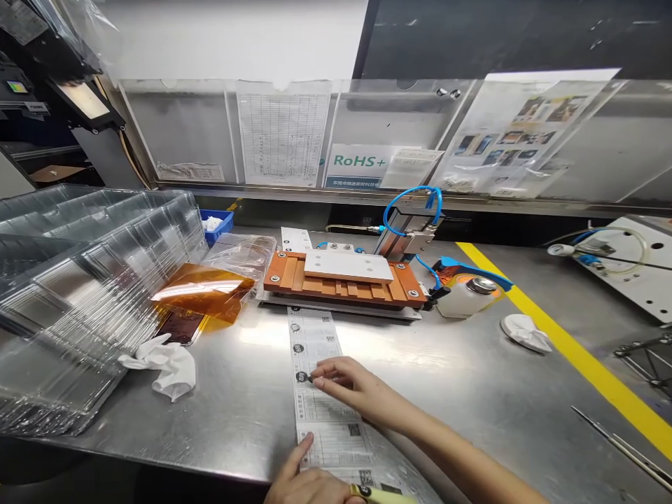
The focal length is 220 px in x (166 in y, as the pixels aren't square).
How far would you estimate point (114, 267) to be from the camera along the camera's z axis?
0.773 feet

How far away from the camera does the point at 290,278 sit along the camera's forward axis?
436mm

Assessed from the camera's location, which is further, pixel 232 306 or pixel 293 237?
pixel 293 237

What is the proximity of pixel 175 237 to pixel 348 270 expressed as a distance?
0.352 m

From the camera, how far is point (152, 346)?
0.294 m

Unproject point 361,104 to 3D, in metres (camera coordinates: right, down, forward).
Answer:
(0.050, -0.428, 0.514)

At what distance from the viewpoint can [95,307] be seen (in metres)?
0.210

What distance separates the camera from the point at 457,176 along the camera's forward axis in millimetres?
658

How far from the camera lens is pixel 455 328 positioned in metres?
0.533

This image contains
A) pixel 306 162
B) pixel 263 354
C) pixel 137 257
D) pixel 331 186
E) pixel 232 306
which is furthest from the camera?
pixel 331 186

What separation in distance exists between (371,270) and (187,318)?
38.8 cm

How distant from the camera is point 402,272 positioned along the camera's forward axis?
1.706 ft

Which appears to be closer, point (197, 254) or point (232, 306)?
point (232, 306)

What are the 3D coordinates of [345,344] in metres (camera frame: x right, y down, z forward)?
(0.015, 0.230, 0.430)

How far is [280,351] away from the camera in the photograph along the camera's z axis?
0.384 metres

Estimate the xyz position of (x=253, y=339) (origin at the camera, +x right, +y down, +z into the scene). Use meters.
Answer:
(-0.154, 0.221, 0.392)

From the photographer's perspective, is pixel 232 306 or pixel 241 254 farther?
pixel 241 254

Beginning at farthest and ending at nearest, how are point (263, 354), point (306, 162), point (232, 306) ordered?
point (306, 162) → point (232, 306) → point (263, 354)

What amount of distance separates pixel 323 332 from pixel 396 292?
0.561 feet

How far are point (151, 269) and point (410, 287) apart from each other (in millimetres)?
478

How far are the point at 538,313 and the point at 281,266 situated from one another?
1.934ft

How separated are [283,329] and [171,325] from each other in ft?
0.753

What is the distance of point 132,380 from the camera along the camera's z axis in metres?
0.282
